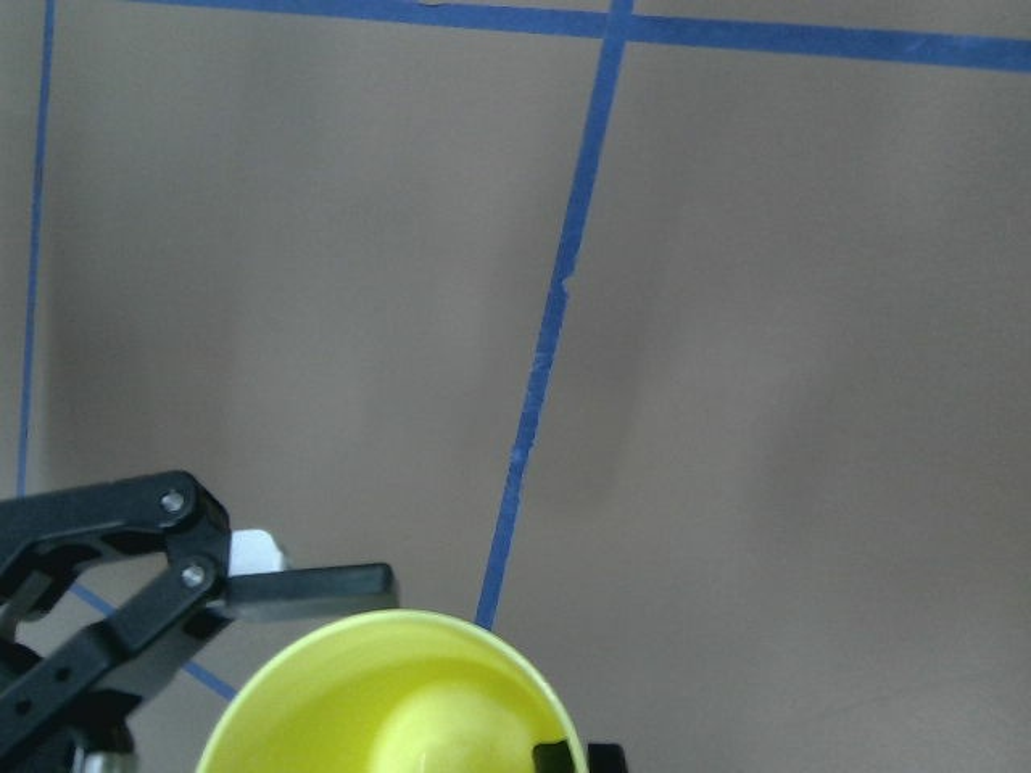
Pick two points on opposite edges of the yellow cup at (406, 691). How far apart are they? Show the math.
Physical span ≈ 6.9 cm
Edge pixels: (242, 691), (553, 691)
Span in the image = 553 - 242 = 311 px
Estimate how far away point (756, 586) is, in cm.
29.4
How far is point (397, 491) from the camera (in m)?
0.378
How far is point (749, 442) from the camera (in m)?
0.289
